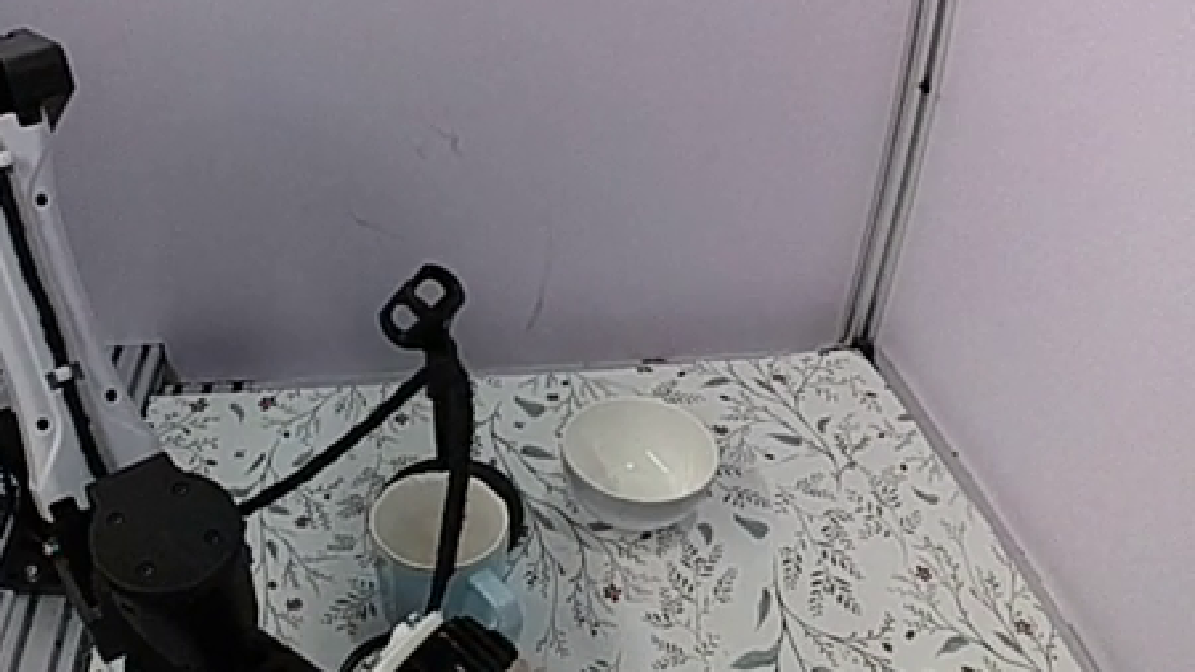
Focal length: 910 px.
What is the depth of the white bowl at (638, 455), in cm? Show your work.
Physical size ≈ 11.4 cm
Edge pixels: (564, 464), (715, 464)
Apparent size = 715 - 564 = 151 px
Distance = focal length * physical size / apparent size = 910 * 11.4 / 151 = 68.7 cm
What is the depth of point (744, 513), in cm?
68.7
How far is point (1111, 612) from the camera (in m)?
0.540
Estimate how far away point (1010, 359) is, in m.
0.680
